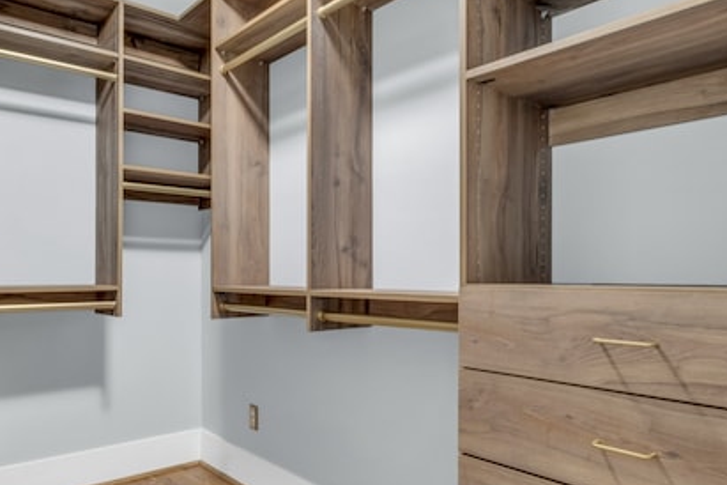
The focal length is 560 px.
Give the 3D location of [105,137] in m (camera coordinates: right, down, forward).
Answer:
(-1.20, -0.49, 2.57)

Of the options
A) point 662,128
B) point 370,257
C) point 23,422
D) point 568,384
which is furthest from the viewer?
point 23,422

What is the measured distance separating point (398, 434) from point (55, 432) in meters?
1.73

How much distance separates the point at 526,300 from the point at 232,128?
1780mm

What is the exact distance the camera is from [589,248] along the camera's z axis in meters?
1.51

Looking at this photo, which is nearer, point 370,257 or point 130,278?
point 370,257

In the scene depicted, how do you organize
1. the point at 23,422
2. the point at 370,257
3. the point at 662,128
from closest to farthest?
the point at 662,128 → the point at 370,257 → the point at 23,422

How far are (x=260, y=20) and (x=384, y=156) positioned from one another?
2.47 feet

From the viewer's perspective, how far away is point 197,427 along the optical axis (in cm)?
301

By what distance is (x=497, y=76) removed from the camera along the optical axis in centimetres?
133

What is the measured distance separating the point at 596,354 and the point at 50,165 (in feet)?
8.16

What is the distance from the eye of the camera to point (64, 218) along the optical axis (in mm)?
2584

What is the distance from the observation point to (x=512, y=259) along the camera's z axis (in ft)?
4.73

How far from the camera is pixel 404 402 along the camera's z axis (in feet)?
6.32

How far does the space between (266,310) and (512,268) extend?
3.71 ft

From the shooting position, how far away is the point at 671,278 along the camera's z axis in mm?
1357

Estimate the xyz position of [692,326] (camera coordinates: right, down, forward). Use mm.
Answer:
(543, 141, 942)

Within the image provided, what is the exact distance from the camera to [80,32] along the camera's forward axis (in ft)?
8.65

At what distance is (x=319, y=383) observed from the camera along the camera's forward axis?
7.53 ft

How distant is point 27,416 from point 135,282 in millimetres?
790

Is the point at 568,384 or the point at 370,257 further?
the point at 370,257

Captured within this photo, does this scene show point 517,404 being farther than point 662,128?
No

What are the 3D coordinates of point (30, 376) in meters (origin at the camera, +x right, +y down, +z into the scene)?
(-1.55, 0.62, 2.51)
